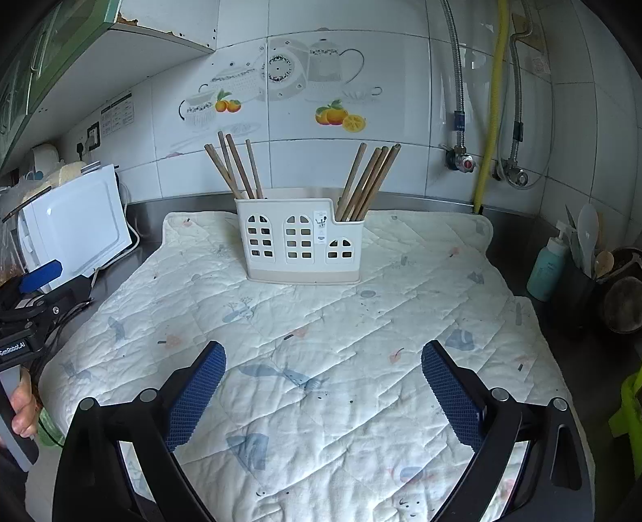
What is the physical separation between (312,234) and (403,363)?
0.718ft

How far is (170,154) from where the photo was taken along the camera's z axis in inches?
20.29

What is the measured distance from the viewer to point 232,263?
0.47 metres

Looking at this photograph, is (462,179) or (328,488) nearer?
(328,488)

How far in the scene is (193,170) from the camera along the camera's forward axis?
53.3cm

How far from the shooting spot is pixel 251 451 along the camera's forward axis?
172mm

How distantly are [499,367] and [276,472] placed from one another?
278mm

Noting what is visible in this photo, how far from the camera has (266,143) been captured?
19.16 inches

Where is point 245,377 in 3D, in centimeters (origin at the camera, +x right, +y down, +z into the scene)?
(-8.5, 12.8, 24.8)

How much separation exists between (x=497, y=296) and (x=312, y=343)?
32.5cm

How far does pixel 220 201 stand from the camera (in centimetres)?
54.0

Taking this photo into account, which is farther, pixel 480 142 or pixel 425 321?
pixel 480 142

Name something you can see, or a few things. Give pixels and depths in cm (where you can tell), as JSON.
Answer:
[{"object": "green rack", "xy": [632, 408]}, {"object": "quilted mat", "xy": [306, 363], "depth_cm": 26.7}, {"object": "cream utensil holder", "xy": [300, 241], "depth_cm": 37.4}, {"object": "white appliance", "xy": [75, 224]}, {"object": "teal bottle", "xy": [546, 269]}]

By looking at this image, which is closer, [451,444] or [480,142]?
[451,444]

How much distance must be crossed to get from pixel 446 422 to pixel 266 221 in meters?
0.35

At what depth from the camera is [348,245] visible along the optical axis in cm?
38.1

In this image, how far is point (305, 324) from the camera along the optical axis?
32.7 centimetres

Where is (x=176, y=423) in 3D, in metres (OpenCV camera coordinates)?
(-0.048, 0.052, 0.059)
